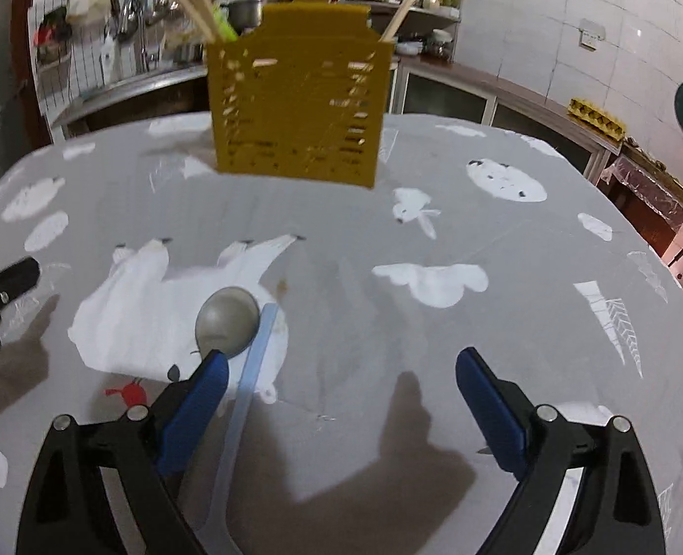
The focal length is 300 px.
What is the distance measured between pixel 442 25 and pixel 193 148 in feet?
6.380

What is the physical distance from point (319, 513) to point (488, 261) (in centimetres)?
19.4

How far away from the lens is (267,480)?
0.104m

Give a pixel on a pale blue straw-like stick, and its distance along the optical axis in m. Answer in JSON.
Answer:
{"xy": [251, 375], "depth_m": 0.136}

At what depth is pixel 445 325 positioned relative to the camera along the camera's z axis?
0.166 m

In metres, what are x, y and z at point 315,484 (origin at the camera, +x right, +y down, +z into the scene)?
(-0.011, 0.087, 0.105)

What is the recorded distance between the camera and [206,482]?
3.88 inches

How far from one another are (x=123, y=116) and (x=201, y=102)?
309mm

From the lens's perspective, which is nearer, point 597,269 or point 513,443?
point 513,443

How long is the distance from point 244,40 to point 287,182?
13.3cm

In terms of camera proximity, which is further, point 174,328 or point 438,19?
point 438,19

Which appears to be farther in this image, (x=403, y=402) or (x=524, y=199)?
(x=524, y=199)

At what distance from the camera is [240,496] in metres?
0.097

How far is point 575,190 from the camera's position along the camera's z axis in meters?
0.325

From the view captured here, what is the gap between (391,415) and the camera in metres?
0.129

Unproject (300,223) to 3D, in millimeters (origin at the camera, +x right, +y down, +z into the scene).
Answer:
(-30, -39, 218)

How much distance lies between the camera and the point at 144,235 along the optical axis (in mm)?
198

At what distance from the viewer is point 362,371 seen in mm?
144
